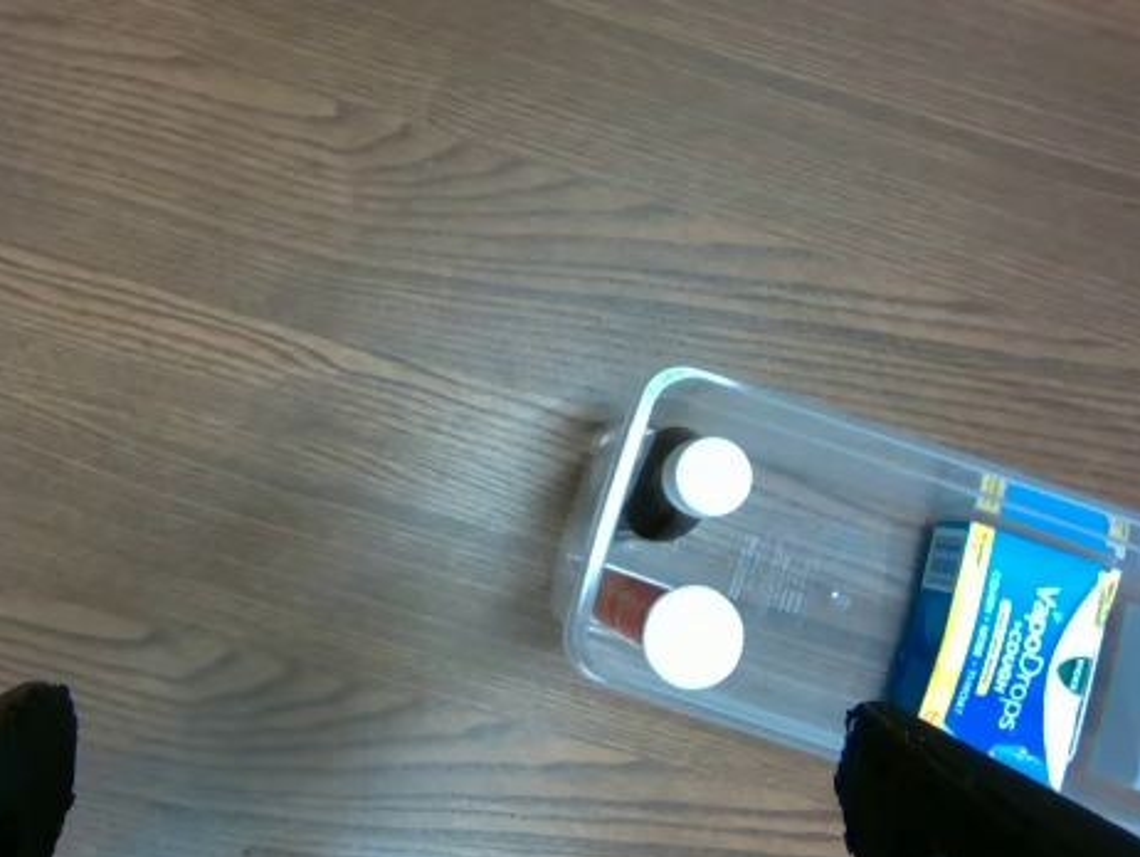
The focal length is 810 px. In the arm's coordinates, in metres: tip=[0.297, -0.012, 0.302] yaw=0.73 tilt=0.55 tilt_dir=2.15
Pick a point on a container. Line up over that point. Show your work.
Container: pixel (810, 556)
Spot straight below the gripper: (393, 566)
Offset right in the picture: about 0.220 m
Offset up in the picture: about 0.007 m
Picture right, in the arm's axes = (cos(yaw), sin(yaw)) = (cos(0.73), sin(0.73)) = (0.745, 0.667)
Picture up, in the arm's axes = (-sin(yaw), cos(yaw)) = (-0.667, 0.745)
Move = offset right * picture right + offset up * picture up = 0.220 * (0.745, 0.667) + 0.007 * (-0.667, 0.745) = (0.159, 0.152) m
New position = tip + move = (0.297, -0.012) + (0.159, 0.152) = (0.456, 0.140) m
Length of the move = sqrt(0.159^2 + 0.152^2) = 0.220 m
Already lined up (within 0.02 m)? 0.220 >= 0.02, so no
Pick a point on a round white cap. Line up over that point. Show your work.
Round white cap: pixel (694, 621)
Spot straight below the gripper: (393, 566)
Offset right in the picture: about 0.099 m
Offset up in the picture: about -0.008 m
Picture right, in the arm's axes = (cos(yaw), sin(yaw)) = (cos(0.73), sin(0.73)) = (0.745, 0.667)
Picture up, in the arm's axes = (-sin(yaw), cos(yaw)) = (-0.667, 0.745)
Move = offset right * picture right + offset up * picture up = 0.099 * (0.745, 0.667) + (-0.008) * (-0.667, 0.745) = (0.079, 0.060) m
New position = tip + move = (0.297, -0.012) + (0.079, 0.060) = (0.376, 0.048) m
Length of the move = sqrt(0.079^2 + 0.060^2) = 0.099 m
Already lined up (within 0.02 m)? 0.099 >= 0.02, so no
